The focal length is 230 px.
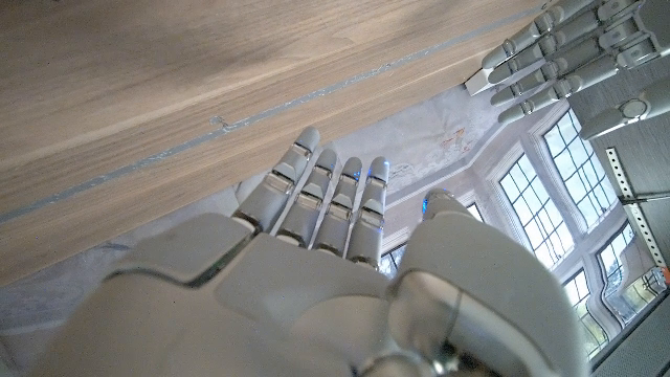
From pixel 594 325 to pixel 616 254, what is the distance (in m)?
0.216

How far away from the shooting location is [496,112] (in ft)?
2.445

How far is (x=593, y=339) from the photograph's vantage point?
2.251 feet

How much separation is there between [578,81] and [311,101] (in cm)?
30.6

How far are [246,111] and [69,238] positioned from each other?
1.219 feet

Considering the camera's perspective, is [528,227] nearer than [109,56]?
No

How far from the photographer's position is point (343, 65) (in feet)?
0.979

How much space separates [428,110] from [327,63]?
1.666 feet

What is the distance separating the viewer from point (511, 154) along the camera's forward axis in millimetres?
723

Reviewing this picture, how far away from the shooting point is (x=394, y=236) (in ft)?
1.939

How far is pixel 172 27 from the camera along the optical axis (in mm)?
154

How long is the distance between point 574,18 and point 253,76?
32.6cm

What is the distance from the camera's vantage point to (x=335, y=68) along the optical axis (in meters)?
0.296

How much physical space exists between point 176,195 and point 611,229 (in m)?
1.212

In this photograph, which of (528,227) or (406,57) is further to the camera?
(528,227)

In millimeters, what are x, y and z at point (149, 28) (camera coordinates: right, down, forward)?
(-121, -99, 148)

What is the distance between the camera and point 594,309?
0.699m

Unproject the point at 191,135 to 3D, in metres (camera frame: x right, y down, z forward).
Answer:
(-0.177, -0.068, 0.279)

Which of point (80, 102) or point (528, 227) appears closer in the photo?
point (80, 102)

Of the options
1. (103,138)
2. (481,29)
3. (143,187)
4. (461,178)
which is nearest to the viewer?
(103,138)

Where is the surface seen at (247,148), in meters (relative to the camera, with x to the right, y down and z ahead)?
(-0.154, -0.075, 0.390)

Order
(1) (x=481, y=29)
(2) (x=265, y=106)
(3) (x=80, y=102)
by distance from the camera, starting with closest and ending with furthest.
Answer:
(3) (x=80, y=102) < (2) (x=265, y=106) < (1) (x=481, y=29)

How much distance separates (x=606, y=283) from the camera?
720 millimetres
